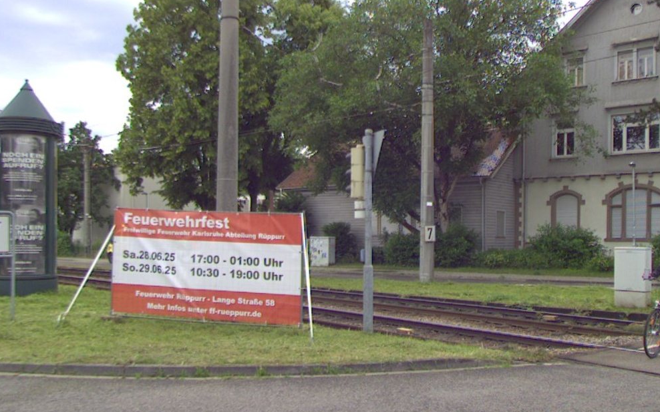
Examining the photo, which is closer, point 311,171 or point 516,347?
point 516,347

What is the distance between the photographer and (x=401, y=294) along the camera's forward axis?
18619 mm

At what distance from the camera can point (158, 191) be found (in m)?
52.4

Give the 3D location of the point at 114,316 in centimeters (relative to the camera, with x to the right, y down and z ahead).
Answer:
(-359, 179, 1111)

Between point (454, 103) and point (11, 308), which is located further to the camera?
point (454, 103)

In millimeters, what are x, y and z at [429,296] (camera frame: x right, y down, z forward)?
(2850, 2476, 18797)

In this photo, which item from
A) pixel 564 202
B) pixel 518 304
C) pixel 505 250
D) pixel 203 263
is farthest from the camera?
pixel 564 202

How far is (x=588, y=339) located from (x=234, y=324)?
5.99m

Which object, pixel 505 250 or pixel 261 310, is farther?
pixel 505 250

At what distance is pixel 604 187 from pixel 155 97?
32389 millimetres

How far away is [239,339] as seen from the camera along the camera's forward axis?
360 inches

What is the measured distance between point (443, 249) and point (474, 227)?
2.93 m

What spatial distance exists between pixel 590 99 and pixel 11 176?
76.3 feet

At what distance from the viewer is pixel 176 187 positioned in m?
49.2

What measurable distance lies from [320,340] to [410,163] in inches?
1110

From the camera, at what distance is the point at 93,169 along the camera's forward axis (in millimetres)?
61630

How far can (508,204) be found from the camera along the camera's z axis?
36.3 meters

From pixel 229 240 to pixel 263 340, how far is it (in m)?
2.73

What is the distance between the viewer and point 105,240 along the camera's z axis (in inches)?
447

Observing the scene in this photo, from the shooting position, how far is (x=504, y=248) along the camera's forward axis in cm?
3261

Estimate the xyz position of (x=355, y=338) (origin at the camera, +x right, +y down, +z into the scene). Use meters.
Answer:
(0.37, 1.85, 9.47)

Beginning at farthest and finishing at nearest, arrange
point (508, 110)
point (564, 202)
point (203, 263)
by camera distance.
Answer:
point (564, 202)
point (508, 110)
point (203, 263)

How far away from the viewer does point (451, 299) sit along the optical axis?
56.8 feet
